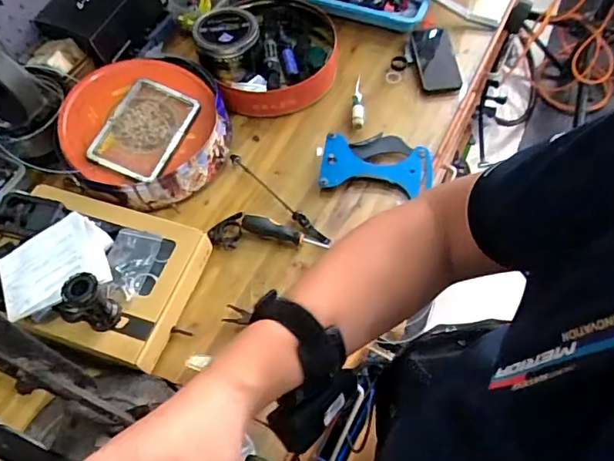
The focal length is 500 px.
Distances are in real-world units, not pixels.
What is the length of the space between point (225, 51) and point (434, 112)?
429 mm

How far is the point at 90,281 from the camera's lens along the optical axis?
647 millimetres

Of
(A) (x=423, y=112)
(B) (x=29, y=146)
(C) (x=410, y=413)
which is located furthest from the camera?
(A) (x=423, y=112)

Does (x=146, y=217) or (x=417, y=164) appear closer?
(x=146, y=217)

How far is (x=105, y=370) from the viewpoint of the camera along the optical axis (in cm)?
71.4

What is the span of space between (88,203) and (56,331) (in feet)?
0.72

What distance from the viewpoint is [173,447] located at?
0.807ft

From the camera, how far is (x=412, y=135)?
942 mm

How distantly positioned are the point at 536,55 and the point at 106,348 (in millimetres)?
2282

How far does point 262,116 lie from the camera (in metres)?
0.98

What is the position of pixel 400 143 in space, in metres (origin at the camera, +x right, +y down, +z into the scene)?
(0.174, -0.164, 0.931)

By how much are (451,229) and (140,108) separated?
0.68 metres

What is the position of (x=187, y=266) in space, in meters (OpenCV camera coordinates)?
(-0.186, 0.056, 0.776)

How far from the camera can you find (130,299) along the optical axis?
716mm

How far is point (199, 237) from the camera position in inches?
31.16

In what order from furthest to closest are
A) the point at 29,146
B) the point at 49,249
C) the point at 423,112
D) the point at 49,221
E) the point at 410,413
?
the point at 423,112, the point at 29,146, the point at 49,221, the point at 49,249, the point at 410,413

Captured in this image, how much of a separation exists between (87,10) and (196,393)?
2.998 feet

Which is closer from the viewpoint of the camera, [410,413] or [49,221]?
[410,413]

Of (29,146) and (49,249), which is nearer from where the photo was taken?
(49,249)

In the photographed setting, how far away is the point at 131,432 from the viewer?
24.8cm

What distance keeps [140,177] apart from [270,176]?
0.22 metres

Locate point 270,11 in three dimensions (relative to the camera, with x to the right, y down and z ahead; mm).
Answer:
(-79, -480, 1090)

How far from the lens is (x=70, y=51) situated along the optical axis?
94.4 cm
